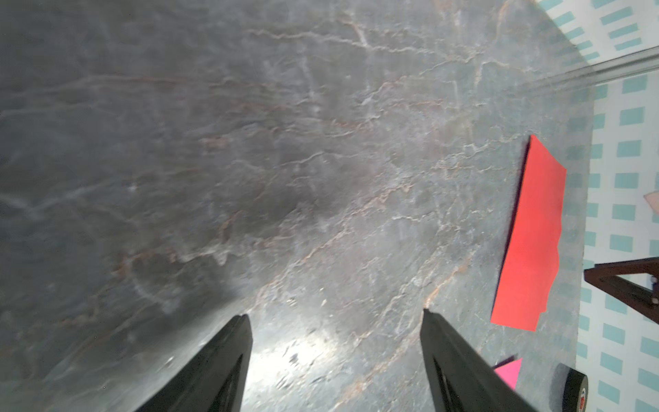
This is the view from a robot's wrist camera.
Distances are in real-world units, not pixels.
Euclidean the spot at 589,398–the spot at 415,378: 67.1 cm
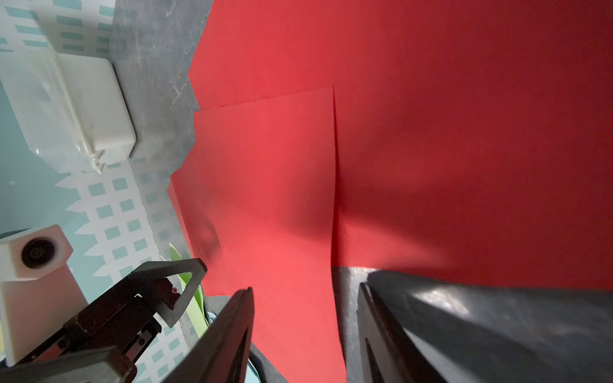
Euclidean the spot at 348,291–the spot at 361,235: 3.3 cm
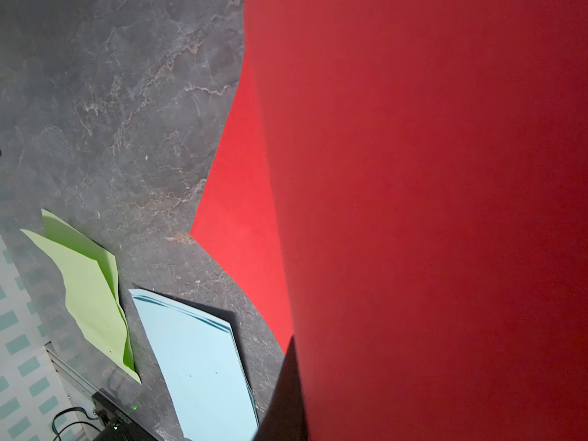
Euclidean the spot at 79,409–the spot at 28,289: 31.0 cm
